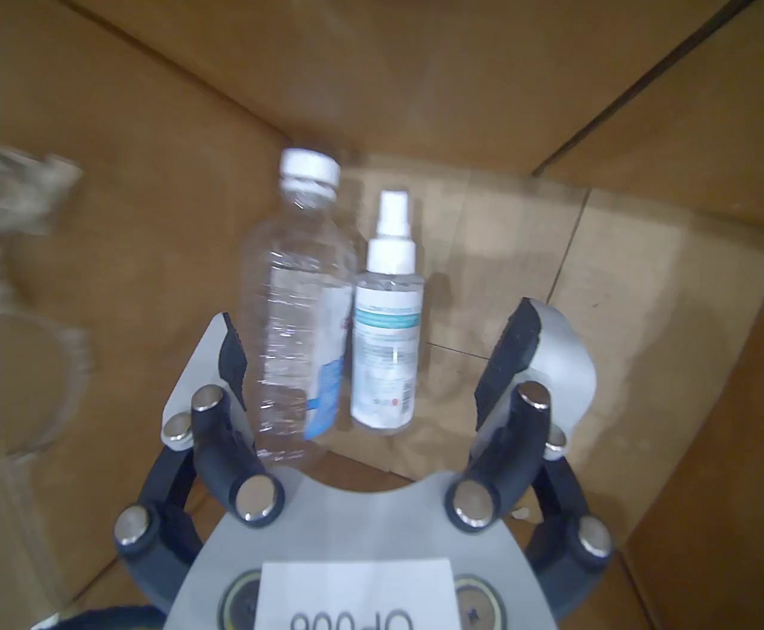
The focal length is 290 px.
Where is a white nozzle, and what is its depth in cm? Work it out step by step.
Pixel: (393, 247)
Edge pixels: (391, 191), (391, 274)
Size in the image = 274 - 191 = 83 px
Physical size ≈ 4.3 cm
Distance from the camera = focal length * physical size / size in the image = 290 * 4.3 / 83 = 15.0 cm
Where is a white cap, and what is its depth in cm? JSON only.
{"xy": [310, 168], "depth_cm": 14.5}
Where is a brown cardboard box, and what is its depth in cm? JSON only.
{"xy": [626, 286], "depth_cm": 14.9}
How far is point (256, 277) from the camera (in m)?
0.152
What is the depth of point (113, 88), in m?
0.082
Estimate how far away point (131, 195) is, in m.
0.095
